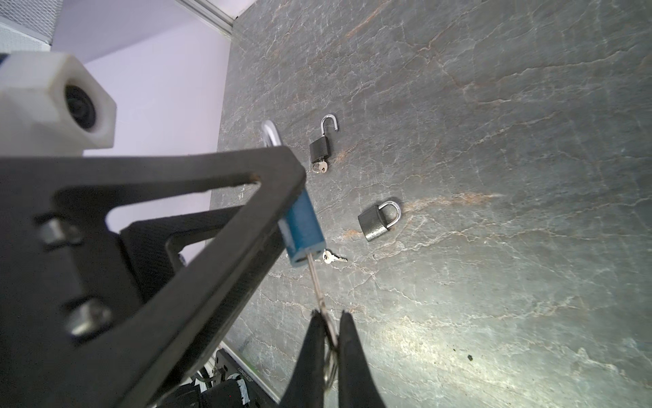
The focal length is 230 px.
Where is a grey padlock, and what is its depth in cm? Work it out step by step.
Pixel: (374, 225)
Opposite edges: (373, 206), (387, 231)
Apparent span = sqrt((387 - 373)^2 + (231 - 206)^2) = 29 px
True span ≈ 3.1 cm
Depth = focal length * true span / apparent span = 230 * 3.1 / 29 = 24.6 cm
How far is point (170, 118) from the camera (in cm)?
55.2
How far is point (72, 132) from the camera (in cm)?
9.8
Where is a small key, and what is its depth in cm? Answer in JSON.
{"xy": [329, 259], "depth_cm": 31.2}
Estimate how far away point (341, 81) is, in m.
0.333
